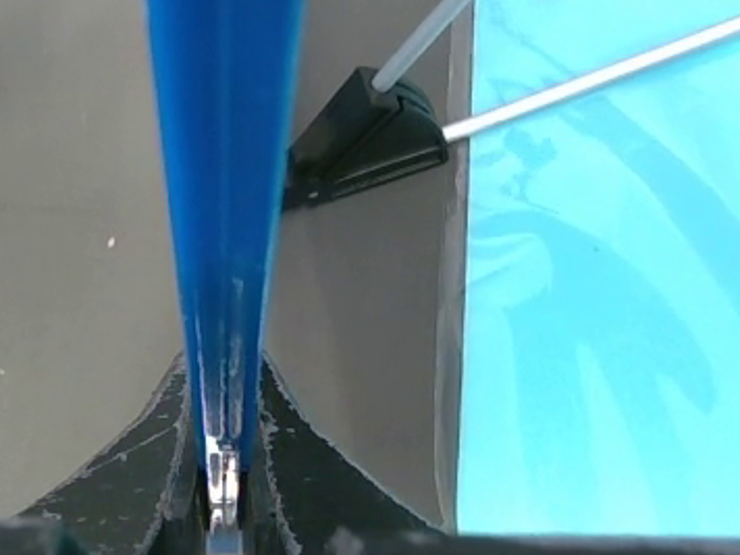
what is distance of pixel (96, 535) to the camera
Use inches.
About 2.8 inches.
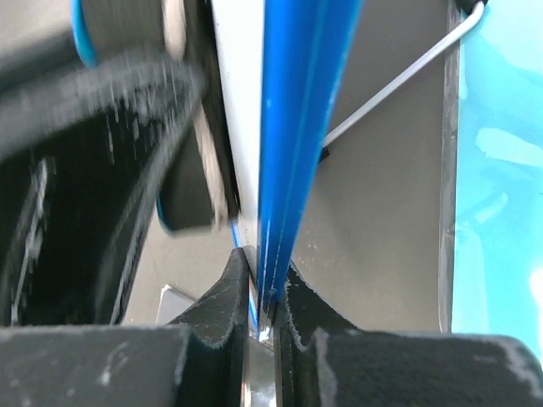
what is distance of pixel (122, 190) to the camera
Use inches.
About 3.5 inches.
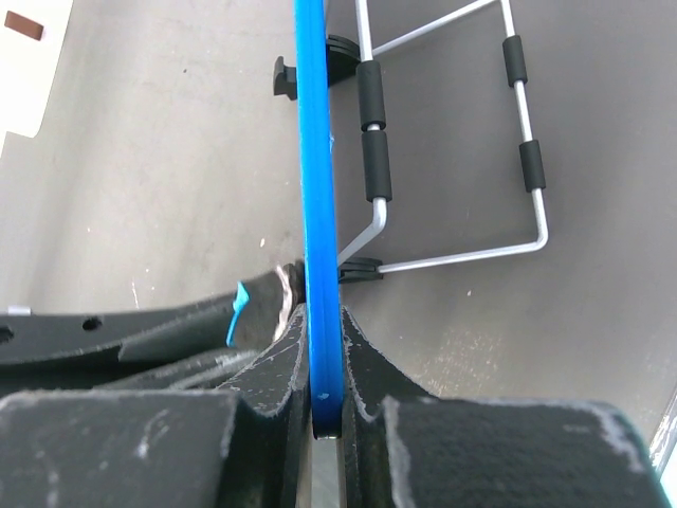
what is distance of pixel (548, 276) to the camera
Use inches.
About 8.8 inches.
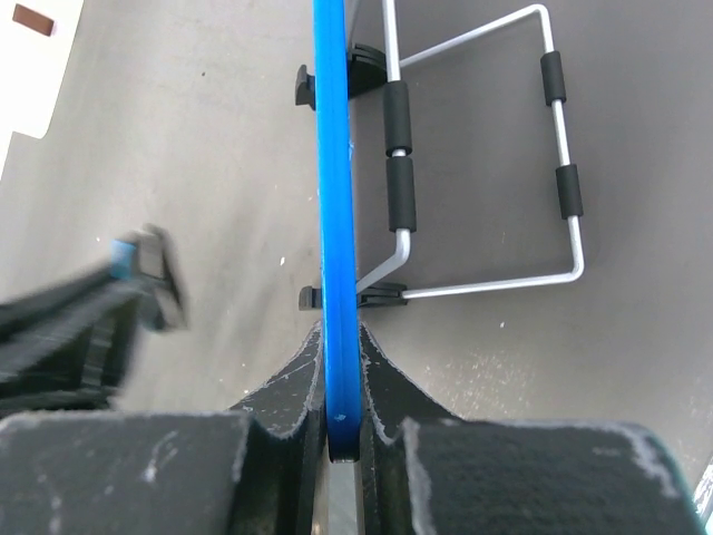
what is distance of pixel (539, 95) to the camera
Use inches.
About 9.5 inches.
